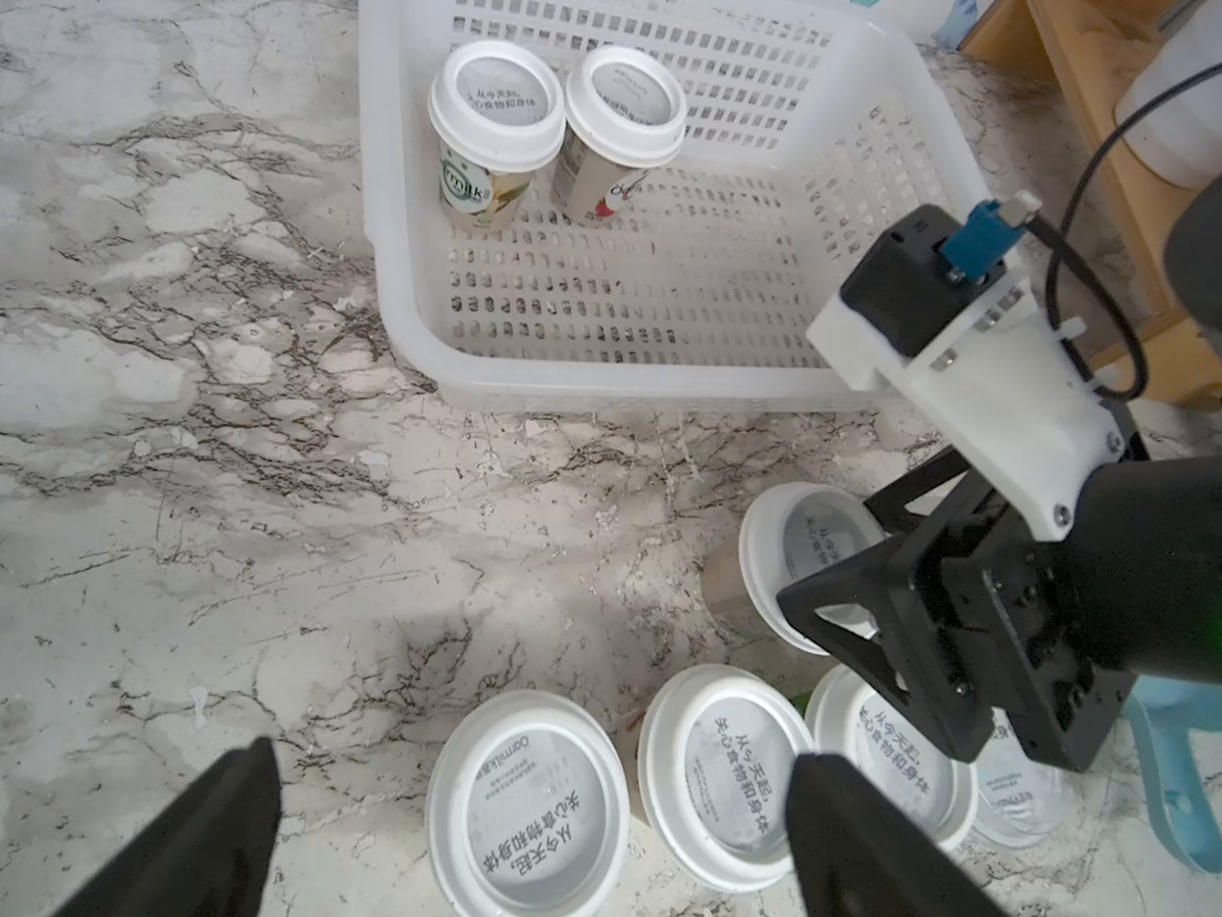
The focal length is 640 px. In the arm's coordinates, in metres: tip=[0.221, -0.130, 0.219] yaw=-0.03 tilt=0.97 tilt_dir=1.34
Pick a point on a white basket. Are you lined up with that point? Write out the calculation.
White basket: at (659, 313)
Going straight down, the gripper lands at: (394, 776)
Gap right in the image: about 0.143 m
Gap up in the image: about 0.241 m
Image right, in the arm's axes = (cos(yaw), sin(yaw)) = (cos(-0.03), sin(-0.03)) = (1.000, -0.030)
Image up, in the arm's axes = (-sin(yaw), cos(yaw)) = (0.030, 1.000)
Move = gap right * image right + gap up * image up = 0.143 * (1.000, -0.030) + 0.241 * (0.030, 1.000) = (0.150, 0.237) m
Goal = tip + move = (0.221, -0.130) + (0.150, 0.237) = (0.371, 0.107) m
Distance to move = sqrt(0.150^2 + 0.237^2) = 0.280 m
Lined up (within 0.02 m)? 0.280 >= 0.02, so no
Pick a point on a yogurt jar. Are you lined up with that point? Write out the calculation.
Yogurt jar: at (493, 101)
Going straight down, the gripper lands at: (394, 776)
Gap right in the image: about 0.017 m
Gap up in the image: about 0.295 m
Image right, in the arm's axes = (cos(yaw), sin(yaw)) = (cos(-0.03), sin(-0.03)) = (1.000, -0.030)
Image up, in the arm's axes = (-sin(yaw), cos(yaw)) = (0.030, 1.000)
Move = gap right * image right + gap up * image up = 0.017 * (1.000, -0.030) + 0.295 * (0.030, 1.000) = (0.026, 0.294) m
Goal = tip + move = (0.221, -0.130) + (0.026, 0.294) = (0.247, 0.164) m
Distance to move = sqrt(0.026^2 + 0.294^2) = 0.295 m
Lined up (within 0.02 m)? 0.295 >= 0.02, so no
